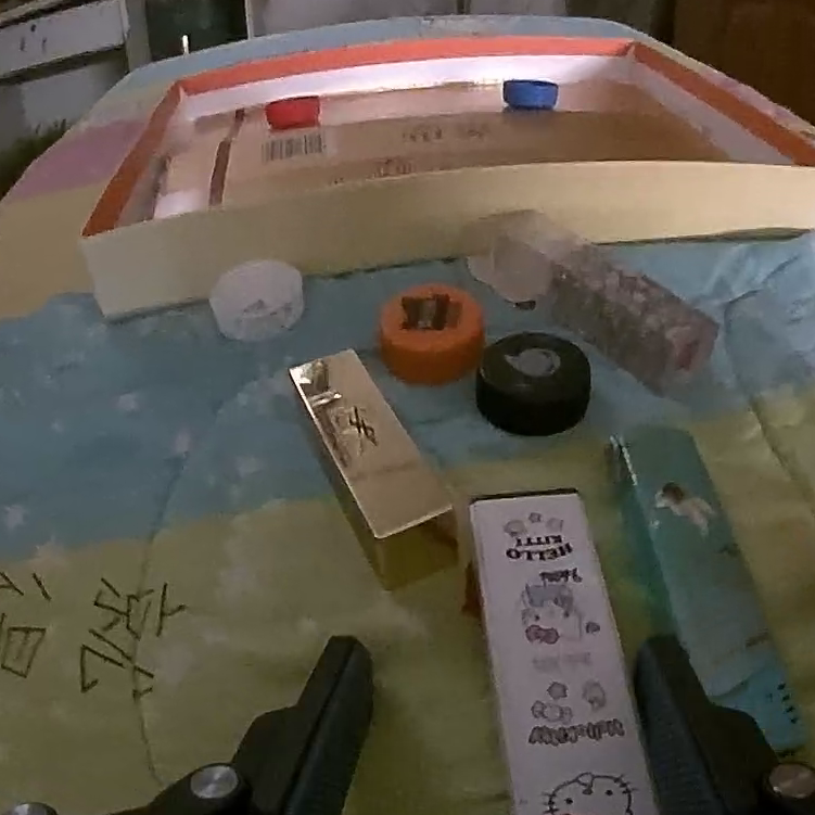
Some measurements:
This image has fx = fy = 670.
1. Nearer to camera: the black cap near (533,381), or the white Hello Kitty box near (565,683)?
white Hello Kitty box
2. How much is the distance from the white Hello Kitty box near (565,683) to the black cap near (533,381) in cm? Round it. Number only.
8
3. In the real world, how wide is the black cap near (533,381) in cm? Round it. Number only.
3
